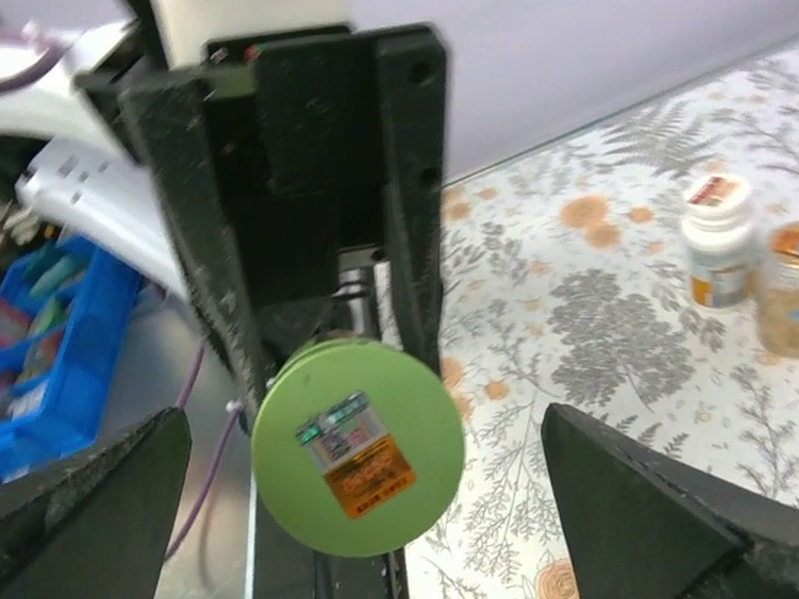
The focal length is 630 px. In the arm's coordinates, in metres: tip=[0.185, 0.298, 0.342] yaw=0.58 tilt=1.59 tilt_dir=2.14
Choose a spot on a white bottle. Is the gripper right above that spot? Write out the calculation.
White bottle: at (718, 219)
Spot straight below the gripper: (365, 416)
Gap right in the picture ≈ 0.152 m
Gap up in the picture ≈ 0.260 m
Picture right, in the arm's axes = (cos(yaw), sin(yaw)) = (cos(0.58), sin(0.58)) = (0.836, 0.548)
Picture up, in the arm's axes = (-sin(yaw), cos(yaw)) = (-0.548, 0.836)
Move = gap right · picture right + gap up · picture up = 0.152 · (0.836, 0.548) + 0.260 · (-0.548, 0.836) = (-0.015, 0.301) m
New position = tip + move = (0.185, 0.298) + (-0.015, 0.301) = (0.170, 0.599) m
Length of the move = √((-0.015)² + 0.301²) = 0.301 m
Lined up (within 0.02 m)? 0.301 ≥ 0.02, so no
